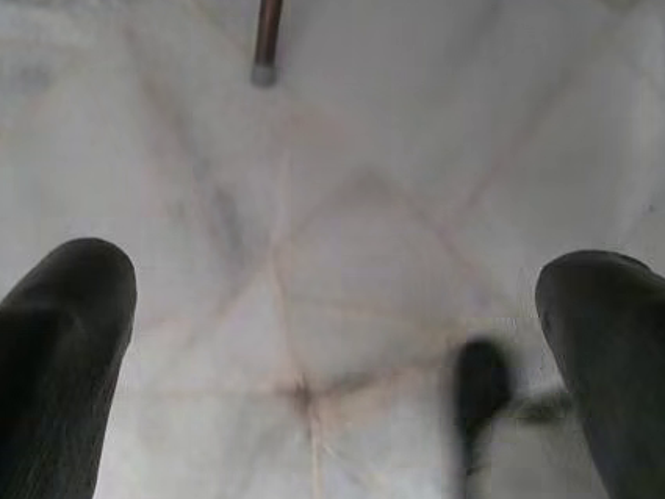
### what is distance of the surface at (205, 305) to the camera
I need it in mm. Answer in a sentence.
It's roughly 636mm from the lens.

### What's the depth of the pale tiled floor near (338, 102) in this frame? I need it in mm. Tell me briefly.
Around 641mm.

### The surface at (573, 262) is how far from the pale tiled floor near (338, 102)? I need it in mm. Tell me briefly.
roughly 561mm

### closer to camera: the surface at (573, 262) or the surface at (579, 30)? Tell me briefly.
Closer: the surface at (573, 262)

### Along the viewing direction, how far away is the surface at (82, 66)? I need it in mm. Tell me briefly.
About 651mm from the camera.

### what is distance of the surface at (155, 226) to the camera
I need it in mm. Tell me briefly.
Depth: 641mm.

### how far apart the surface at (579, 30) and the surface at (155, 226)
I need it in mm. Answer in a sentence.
I'd say 467mm.

